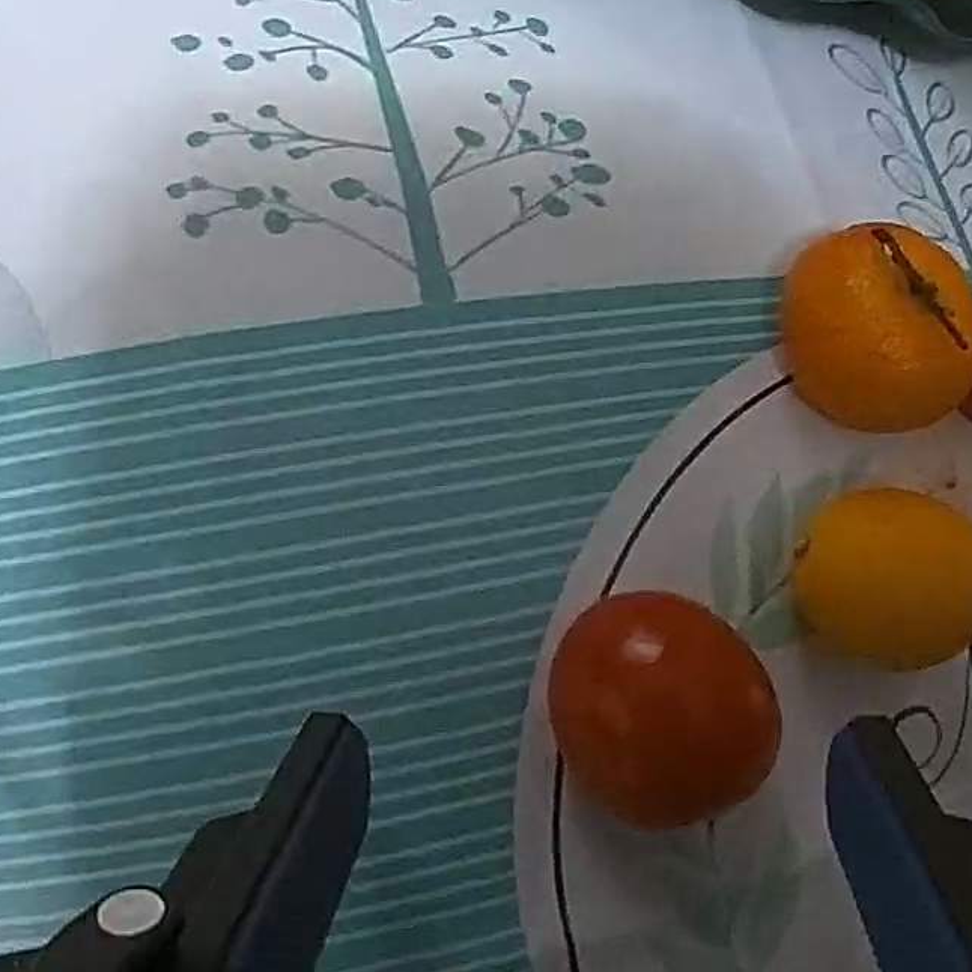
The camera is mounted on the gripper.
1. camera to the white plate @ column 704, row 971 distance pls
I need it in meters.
0.144 m.
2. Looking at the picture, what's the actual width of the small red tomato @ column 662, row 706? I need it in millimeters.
32 mm.
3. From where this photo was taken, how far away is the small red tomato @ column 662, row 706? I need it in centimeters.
12.7 cm.
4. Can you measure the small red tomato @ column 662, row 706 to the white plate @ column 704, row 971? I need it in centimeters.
5.6 cm.
